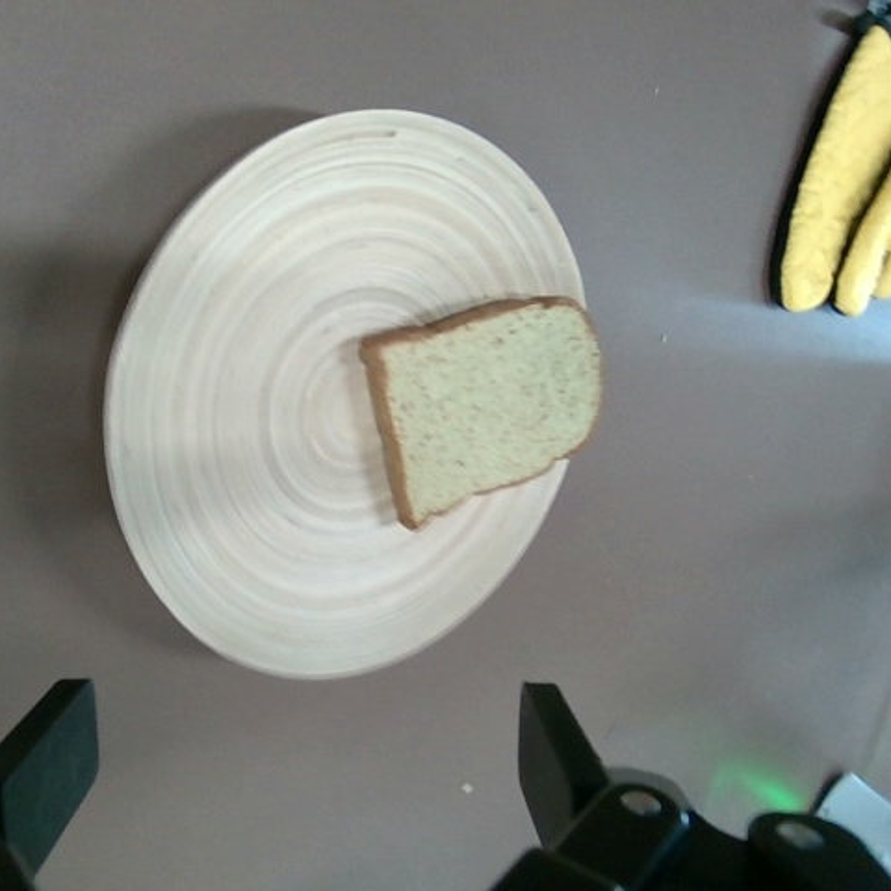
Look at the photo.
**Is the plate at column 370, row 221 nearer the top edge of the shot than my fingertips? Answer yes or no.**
Yes.

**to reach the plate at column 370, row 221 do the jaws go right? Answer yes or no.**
Yes.

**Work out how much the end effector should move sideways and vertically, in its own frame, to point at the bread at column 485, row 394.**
Right 8.7 cm, then up 7.4 cm.

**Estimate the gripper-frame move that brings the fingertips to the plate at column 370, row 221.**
Right 1.9 cm, then up 16.2 cm, then forward 21.9 cm.

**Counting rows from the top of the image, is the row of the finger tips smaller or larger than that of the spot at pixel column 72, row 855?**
Smaller.

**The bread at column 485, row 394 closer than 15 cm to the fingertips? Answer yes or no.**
No.

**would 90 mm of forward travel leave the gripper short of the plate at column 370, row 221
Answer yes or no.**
Yes.

